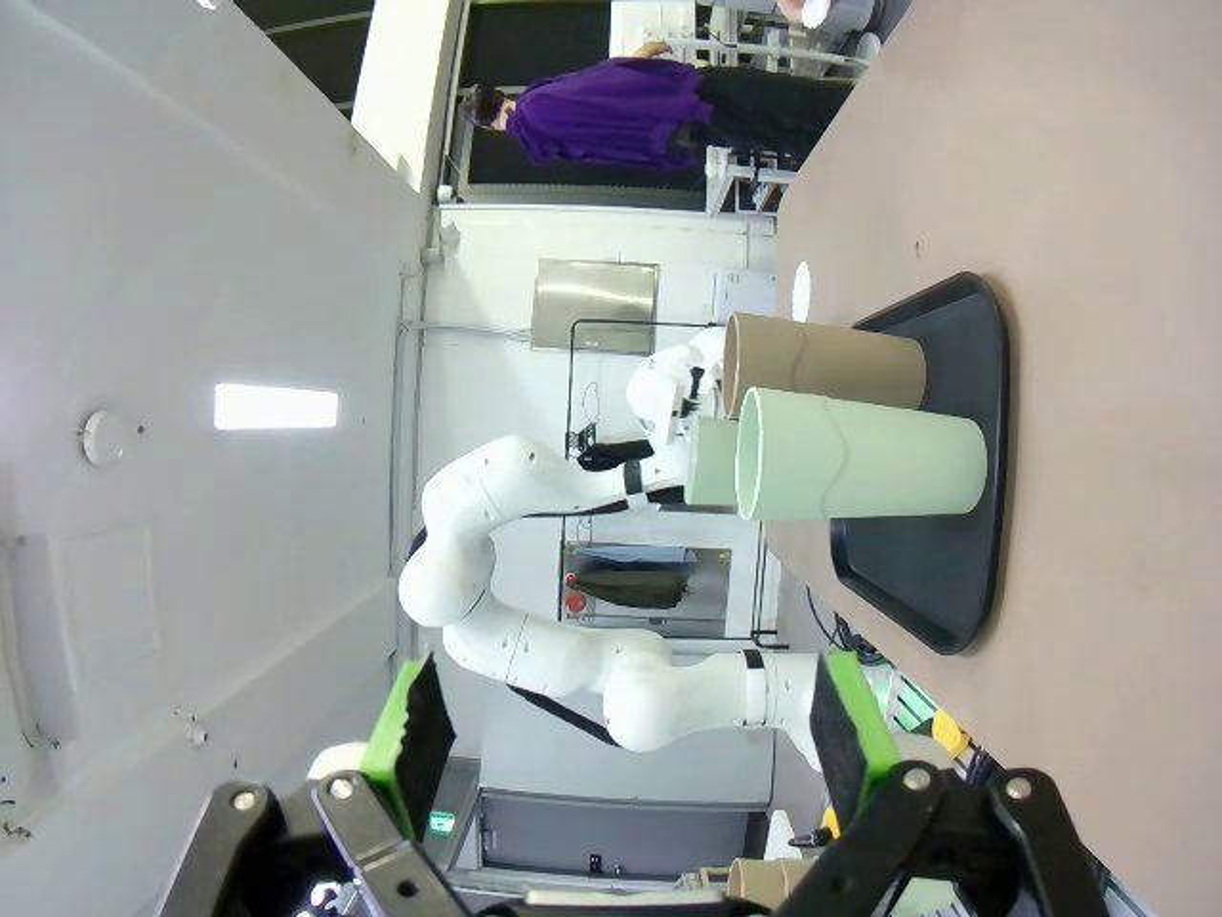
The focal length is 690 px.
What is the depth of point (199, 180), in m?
2.005
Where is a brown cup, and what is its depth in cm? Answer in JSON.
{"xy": [783, 354], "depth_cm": 50.3}
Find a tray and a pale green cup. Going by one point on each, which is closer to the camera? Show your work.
Tray: pixel (923, 568), depth ≈ 50.0 cm
Pale green cup: pixel (821, 457), depth ≈ 40.2 cm
Compare the depths: 40.2 < 50.0
Closer: pale green cup
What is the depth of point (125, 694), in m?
1.718
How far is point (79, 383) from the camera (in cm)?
154.4
